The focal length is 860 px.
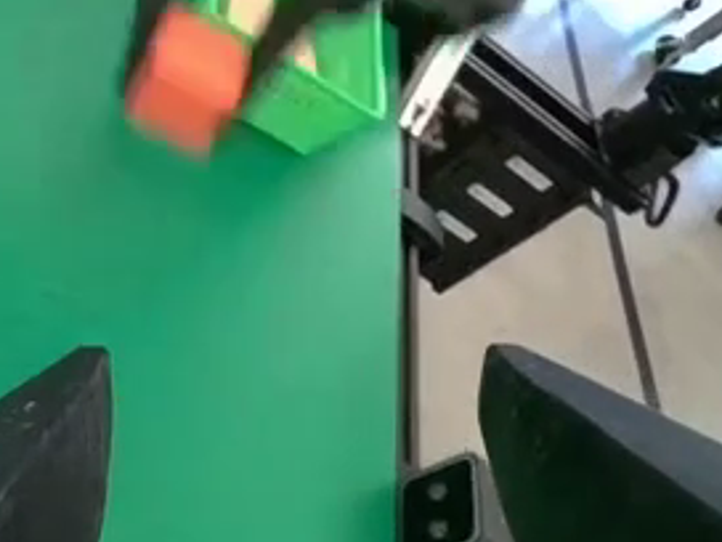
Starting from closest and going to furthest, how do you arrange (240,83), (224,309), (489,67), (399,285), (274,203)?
(240,83) < (224,309) < (274,203) < (399,285) < (489,67)

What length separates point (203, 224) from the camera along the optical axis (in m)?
0.41

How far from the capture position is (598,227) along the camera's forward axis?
2.74 metres

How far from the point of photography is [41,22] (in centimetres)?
40.6

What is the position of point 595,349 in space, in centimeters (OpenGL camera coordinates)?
(58.3, -19.7, -232.0)

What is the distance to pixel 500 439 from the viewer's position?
0.10m

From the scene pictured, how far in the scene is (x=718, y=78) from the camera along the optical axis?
70.4 cm

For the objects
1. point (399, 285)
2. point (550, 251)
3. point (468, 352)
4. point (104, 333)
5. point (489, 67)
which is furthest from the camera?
point (550, 251)

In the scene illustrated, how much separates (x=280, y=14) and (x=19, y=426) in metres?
0.25

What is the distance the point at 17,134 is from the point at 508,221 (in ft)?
1.66

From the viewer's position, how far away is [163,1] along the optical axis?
283 millimetres

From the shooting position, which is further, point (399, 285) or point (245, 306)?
point (399, 285)

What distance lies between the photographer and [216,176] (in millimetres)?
436

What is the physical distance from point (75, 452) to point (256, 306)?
323 mm

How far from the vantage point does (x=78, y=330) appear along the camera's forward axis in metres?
0.33

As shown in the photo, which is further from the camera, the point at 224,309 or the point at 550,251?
the point at 550,251

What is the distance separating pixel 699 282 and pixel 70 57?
280.7 cm

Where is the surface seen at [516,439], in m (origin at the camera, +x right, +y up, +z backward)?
(0.017, -0.019, -0.100)

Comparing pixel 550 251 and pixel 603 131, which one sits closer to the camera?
pixel 603 131

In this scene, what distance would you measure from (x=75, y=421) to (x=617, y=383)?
231.8cm

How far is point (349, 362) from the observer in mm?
429

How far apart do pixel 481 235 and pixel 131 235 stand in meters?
0.46

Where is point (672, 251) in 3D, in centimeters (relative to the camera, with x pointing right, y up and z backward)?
(97.4, 6.7, -293.4)
